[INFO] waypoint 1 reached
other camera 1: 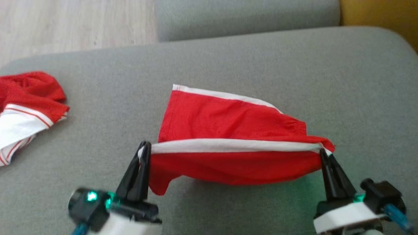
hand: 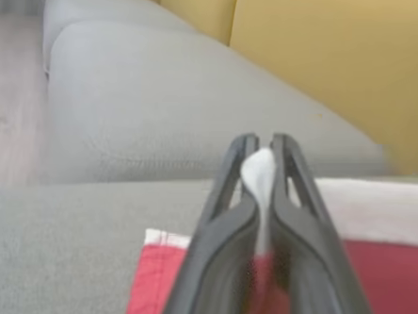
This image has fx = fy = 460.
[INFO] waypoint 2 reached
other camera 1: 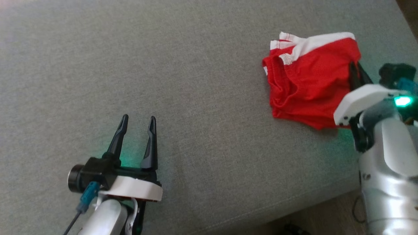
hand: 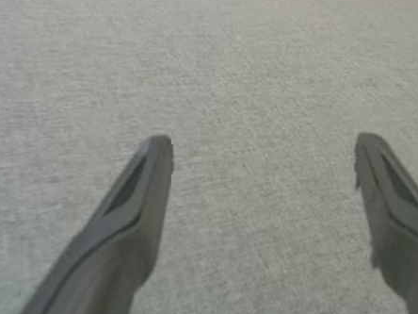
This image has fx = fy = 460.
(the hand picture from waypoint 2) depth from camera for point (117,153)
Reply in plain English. Around 170 mm.
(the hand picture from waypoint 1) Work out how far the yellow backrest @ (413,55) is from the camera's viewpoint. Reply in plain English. That's 837 mm.
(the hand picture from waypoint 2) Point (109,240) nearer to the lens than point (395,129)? Yes
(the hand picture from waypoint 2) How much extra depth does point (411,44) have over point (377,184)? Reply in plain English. I'd say 203 mm.
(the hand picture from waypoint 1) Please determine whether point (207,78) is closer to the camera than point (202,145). No
